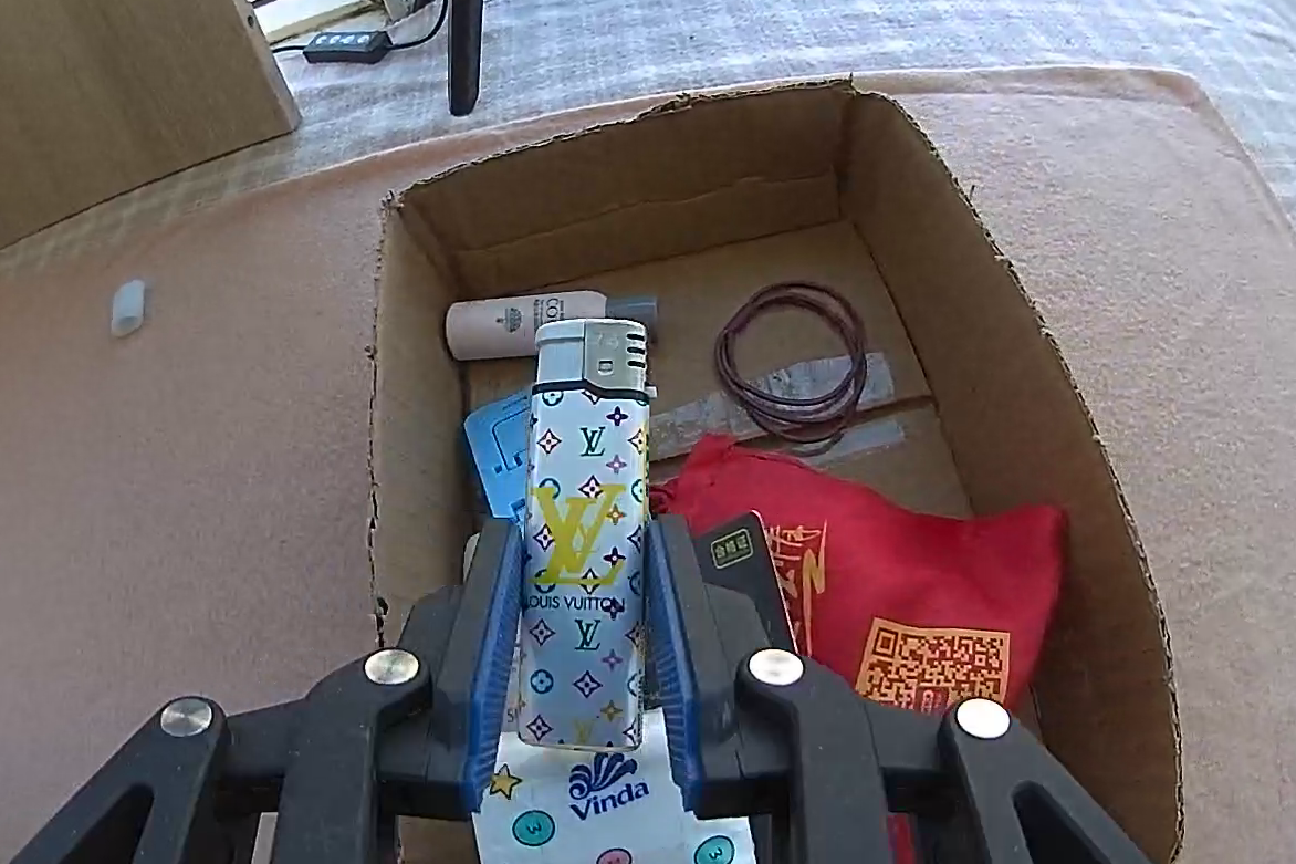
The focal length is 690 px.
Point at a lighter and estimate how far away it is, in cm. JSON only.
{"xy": [581, 669], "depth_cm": 11.2}
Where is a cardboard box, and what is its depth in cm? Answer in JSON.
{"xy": [703, 200], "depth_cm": 23.7}
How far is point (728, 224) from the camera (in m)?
0.245
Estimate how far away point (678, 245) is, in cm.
24.9
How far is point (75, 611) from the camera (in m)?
0.233
